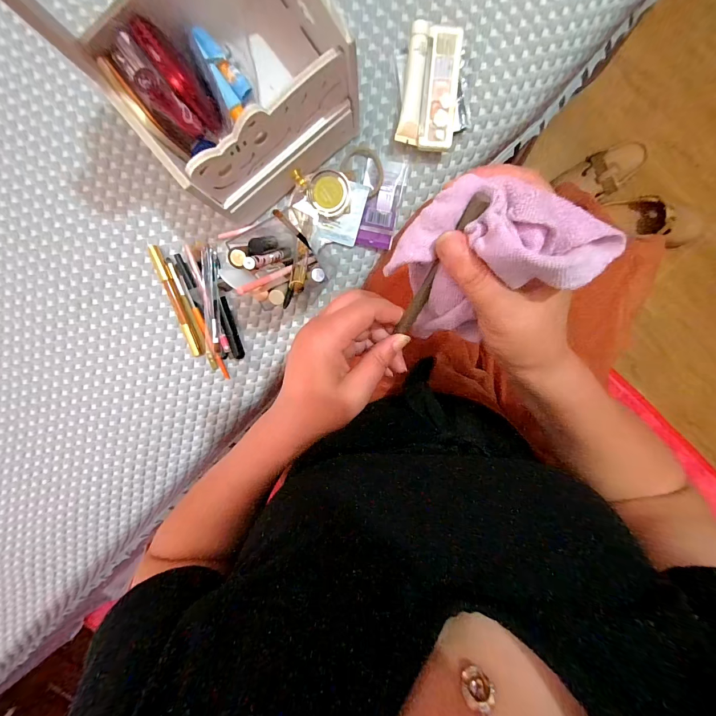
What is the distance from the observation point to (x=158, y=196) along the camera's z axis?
1.289 feet

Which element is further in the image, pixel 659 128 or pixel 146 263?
pixel 659 128

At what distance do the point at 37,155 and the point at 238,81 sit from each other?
285 millimetres

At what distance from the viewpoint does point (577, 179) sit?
77.7cm

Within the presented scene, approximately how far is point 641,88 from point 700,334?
639mm

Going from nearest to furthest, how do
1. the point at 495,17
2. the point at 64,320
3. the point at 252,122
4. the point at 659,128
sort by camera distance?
the point at 252,122
the point at 495,17
the point at 64,320
the point at 659,128

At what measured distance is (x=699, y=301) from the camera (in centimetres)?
84.2

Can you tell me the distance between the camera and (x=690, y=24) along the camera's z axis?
727mm

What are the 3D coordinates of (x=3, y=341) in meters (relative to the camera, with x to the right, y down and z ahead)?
(-0.469, -0.022, 0.429)

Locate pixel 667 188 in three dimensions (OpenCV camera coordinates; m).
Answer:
(0.786, -0.429, 0.824)

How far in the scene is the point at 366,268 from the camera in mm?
412

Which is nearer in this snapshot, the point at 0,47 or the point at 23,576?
the point at 0,47

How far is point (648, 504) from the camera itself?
10.59 inches

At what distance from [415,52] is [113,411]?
559mm

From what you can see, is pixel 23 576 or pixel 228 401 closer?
pixel 228 401

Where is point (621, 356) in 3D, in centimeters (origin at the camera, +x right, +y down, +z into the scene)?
(76.1, -0.4, 93.8)

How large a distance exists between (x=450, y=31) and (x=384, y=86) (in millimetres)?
78

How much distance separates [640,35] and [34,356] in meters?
1.326

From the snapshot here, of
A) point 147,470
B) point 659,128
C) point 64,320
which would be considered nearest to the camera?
point 64,320

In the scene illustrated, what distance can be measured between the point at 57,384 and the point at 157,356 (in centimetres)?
14.6

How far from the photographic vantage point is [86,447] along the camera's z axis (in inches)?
17.71

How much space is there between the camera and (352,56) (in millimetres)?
261

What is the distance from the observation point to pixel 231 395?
0.445 m
